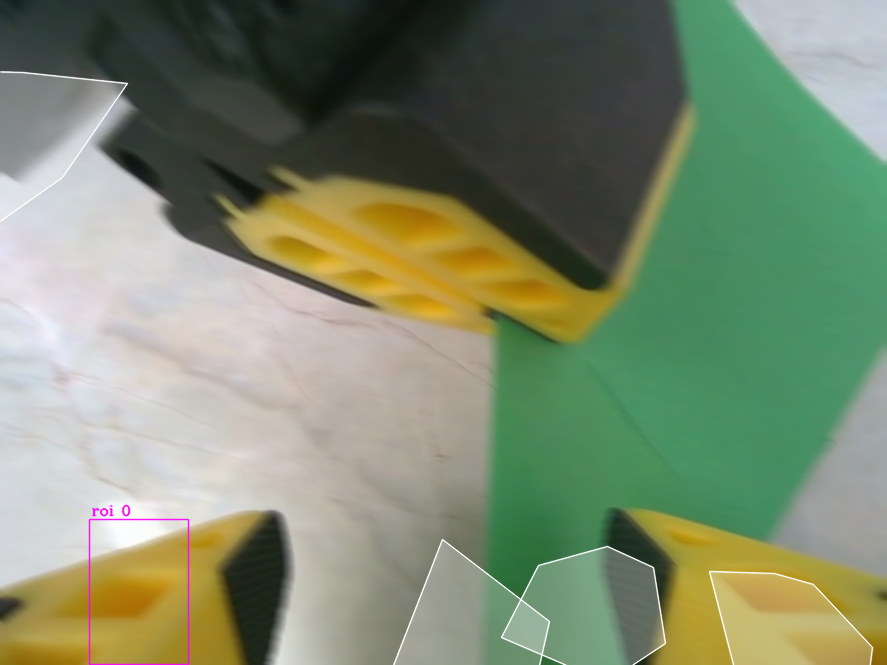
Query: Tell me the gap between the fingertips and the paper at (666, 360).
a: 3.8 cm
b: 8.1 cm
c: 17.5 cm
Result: b
